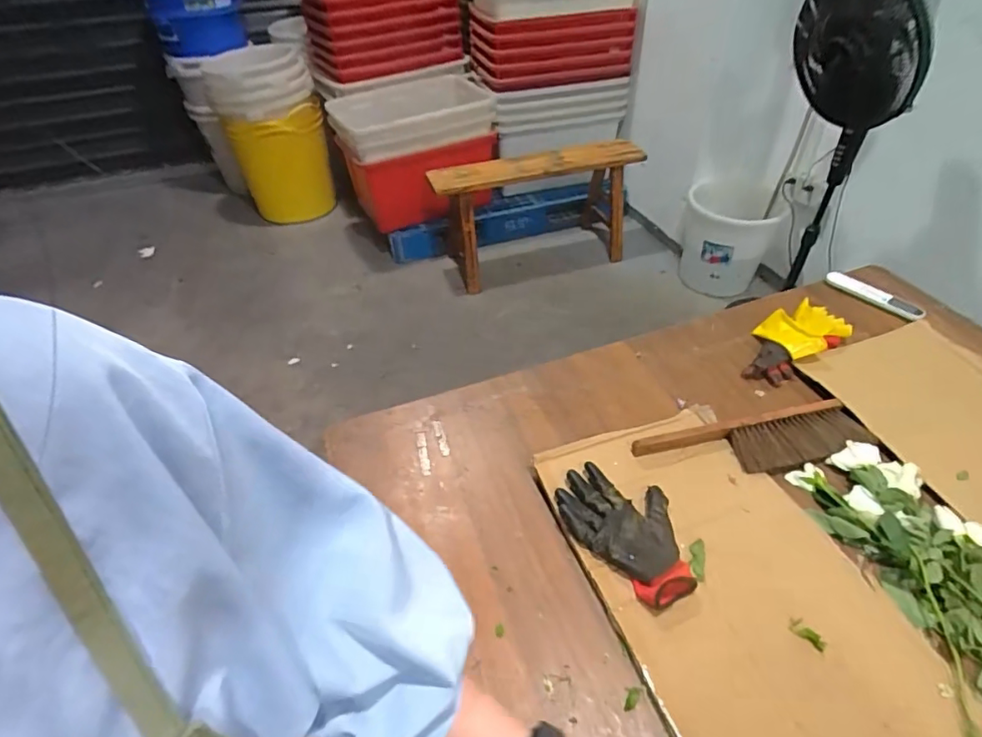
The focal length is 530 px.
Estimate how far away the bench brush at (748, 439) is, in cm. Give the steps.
Opposite edges: (637, 456), (846, 413)
True size parallel to the image plane ≈ 32.0 cm
Size in the image = √((846 - 637)² + (456 - 413)²) = 213 px
Distance = focal length · true size / size in the image = 530 · 32.0 / 213 = 79.6 cm
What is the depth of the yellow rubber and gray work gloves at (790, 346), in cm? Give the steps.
Opposite edges: (742, 376), (833, 314)
True size parallel to the image plane ≈ 20.3 cm
Size in the image = √((833 - 742)² + (376 - 314)²) = 110 px
Distance = focal length · true size / size in the image = 530 · 20.3 / 110 = 97.8 cm
